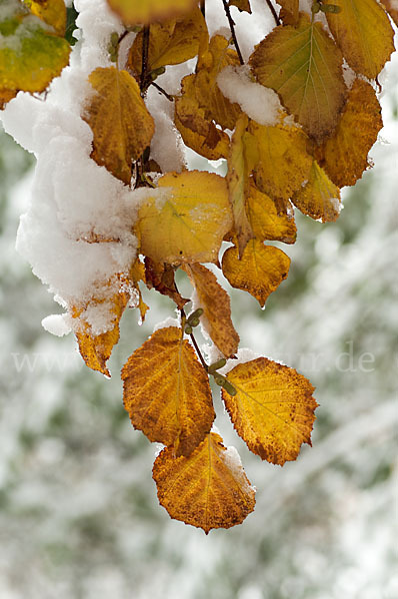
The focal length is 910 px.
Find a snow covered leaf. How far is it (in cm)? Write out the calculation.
Location: (240, 180)
Edges: (240, 253), (241, 114)
Span in pixels = √((241 − 240)² + (253 − 114)²) = 139 px
Actual span ≈ 6.5 cm
Distance from the camera = focal length × actual span ÷ span in pixels = 910 × 6.5 ÷ 139 = 42.6 cm
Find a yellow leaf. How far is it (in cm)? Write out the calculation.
Location: (168, 391)
Edges: (153, 333), (185, 454)
Span in pixels = √((185 − 153)² + (454 − 333)²) = 125 px
Actual span ≈ 6.4 cm
Distance from the camera = focal length × actual span ÷ span in pixels = 910 × 6.4 ÷ 125 = 46.6 cm
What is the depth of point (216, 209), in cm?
44.0
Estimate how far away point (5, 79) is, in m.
0.39
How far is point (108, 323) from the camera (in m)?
0.44
